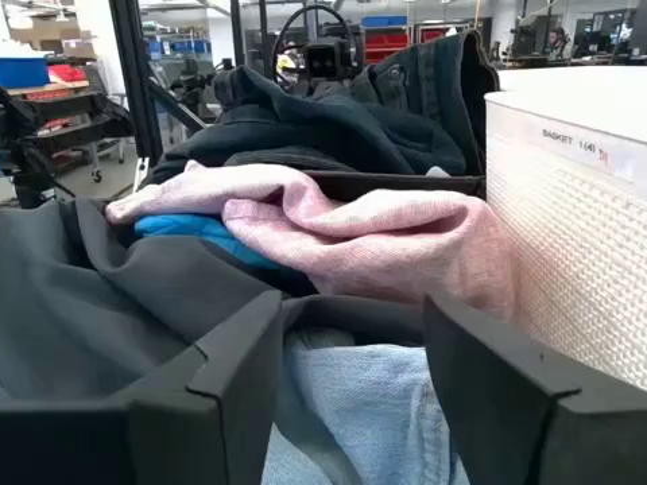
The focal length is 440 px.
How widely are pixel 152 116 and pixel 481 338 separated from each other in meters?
0.773

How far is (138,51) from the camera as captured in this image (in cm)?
69.1

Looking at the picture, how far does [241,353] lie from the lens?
0.231 feet

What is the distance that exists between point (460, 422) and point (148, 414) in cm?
6.7

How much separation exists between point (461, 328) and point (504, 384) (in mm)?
15

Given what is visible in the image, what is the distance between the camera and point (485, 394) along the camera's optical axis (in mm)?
76

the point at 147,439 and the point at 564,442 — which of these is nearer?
the point at 147,439

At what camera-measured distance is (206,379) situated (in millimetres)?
62

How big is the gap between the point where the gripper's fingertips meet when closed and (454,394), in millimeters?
31

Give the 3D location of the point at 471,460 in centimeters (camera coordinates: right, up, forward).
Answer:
(2.8, -4.1, 8.2)

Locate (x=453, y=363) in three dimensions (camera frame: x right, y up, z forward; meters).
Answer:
(0.026, -0.024, 0.088)

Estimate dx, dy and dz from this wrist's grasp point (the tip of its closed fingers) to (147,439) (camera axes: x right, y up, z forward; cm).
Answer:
(-2.3, 0.1, -7.2)

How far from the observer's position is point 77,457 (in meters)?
0.033

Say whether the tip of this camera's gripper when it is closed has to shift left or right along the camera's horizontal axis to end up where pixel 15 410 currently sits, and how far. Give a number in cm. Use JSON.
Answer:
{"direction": "left", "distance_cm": 3.1}

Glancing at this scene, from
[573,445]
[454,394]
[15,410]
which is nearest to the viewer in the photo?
[15,410]

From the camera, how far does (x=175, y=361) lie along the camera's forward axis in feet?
0.224

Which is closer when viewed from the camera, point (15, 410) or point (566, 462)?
point (15, 410)

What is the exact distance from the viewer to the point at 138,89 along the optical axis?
2.337ft

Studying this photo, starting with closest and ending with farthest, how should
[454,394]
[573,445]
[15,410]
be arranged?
1. [15,410]
2. [573,445]
3. [454,394]

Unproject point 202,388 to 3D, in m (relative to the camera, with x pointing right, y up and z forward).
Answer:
(-0.017, -0.020, 0.060)

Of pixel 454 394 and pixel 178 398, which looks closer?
pixel 178 398

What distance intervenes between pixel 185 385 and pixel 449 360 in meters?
0.054

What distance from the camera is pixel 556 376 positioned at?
0.065m

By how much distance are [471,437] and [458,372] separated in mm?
12

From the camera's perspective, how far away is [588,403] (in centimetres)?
5.7

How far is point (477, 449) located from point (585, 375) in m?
0.025
